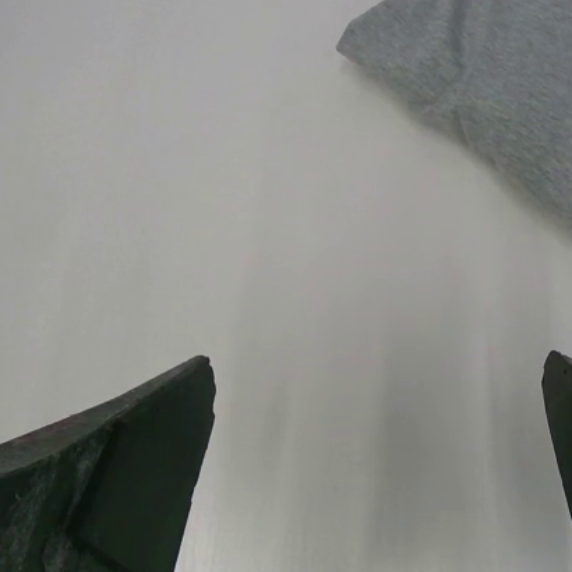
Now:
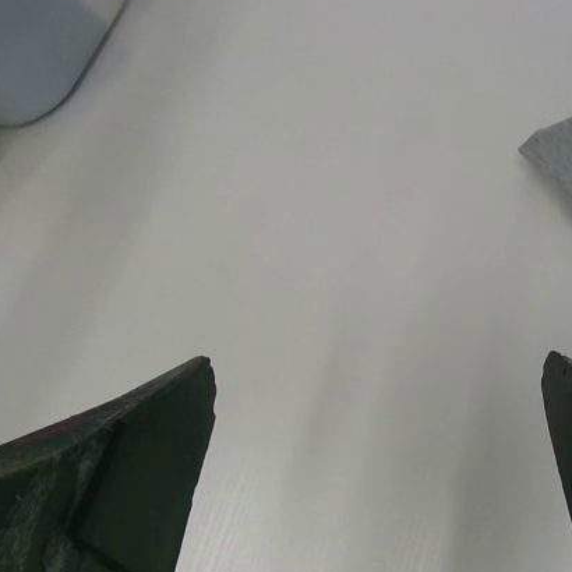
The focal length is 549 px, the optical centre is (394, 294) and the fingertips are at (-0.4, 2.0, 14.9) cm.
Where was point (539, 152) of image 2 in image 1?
[357, 44]
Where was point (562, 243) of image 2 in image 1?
[402, 139]
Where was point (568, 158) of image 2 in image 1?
[389, 43]
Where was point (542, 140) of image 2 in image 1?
[358, 30]
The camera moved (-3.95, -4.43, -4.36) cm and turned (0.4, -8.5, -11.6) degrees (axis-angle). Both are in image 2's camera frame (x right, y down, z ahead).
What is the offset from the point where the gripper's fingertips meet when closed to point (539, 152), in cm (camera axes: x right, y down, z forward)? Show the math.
In image 1: (357, 44)
Lens distortion: small
Without the rotation = (357, 44) rotated by (-0.4, 8.5, 11.6) degrees = (489, 53)
Parallax in y = 53 - 152 = -99 px
Pixels from centre = 53 - 294 = -241 px
Depth = (focal length * move down - pixels from centre * move ahead) / parallax = (549 * (-4.43) - (-241) * (-4.36)) / (-99) = (-2432.07 - 1050.76) / (-99) = -3482.83 / (-99) = 35.2 cm
Right of the camera = (x - centre x) * depth / focal length = (539 - 394) * 35.2 / 549 = 9.3 cm
Down from the camera = (y - centre y) * depth / focal length = (152 - 294) * 35.2 / 549 = -9.1 cm
Offset = (right, down, depth) - fingertips = (9.3, -9.1, 35.2) - (-0.4, 2.0, 14.9) = (9.7, -11.1, 20.3) cm
Between the fingers? no
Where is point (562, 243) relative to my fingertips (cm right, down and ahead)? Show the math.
In image 1: (402, 139)
Lens distortion: small
Without the rotation = (402, 139) rotated by (-0.4, 8.5, 11.6) degrees = (515, 154)
Parallax in y = 154 - 243 = -89 px
Pixels from centre = 154 - 294 = -140 px
Depth = (focal length * move down - pixels from centre * move ahead) / parallax = (549 * (-4.43) - (-140) * (-4.36)) / (-89) = (-2432.07 - 610.4) / (-89) = -3042.47 / (-89) = 34.2 cm
Right of the camera = (x - centre x) * depth / focal length = (562 - 394) * 34.2 / 549 = 10.5 cm
Down from the camera = (y - centre y) * depth / focal length = (243 - 294) * 34.2 / 549 = -3.2 cm
Offset = (right, down, depth) - fingertips = (10.5, -3.2, 34.2) - (-0.4, 2.0, 14.9) = (10.9, -5.2, 19.3) cm
Between the fingers? no
